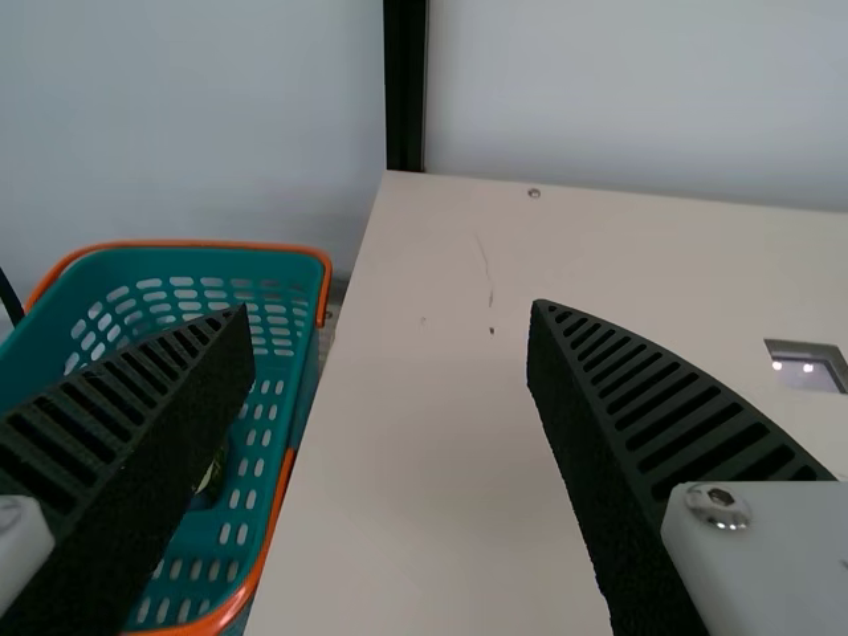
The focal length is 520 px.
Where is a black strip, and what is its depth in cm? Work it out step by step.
Location: (404, 139)
Endpoints: (386, 86), (424, 86)
Size in pixels = 424 - 386 = 38 px
Physical size ≈ 3.9 cm
Distance from the camera = focal length × physical size / size in pixels = 520 × 3.9 / 38 = 53.4 cm
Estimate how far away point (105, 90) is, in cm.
59.7
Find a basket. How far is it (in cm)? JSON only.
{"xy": [119, 292], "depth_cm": 57.2}
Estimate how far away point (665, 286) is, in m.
0.476
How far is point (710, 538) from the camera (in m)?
0.062
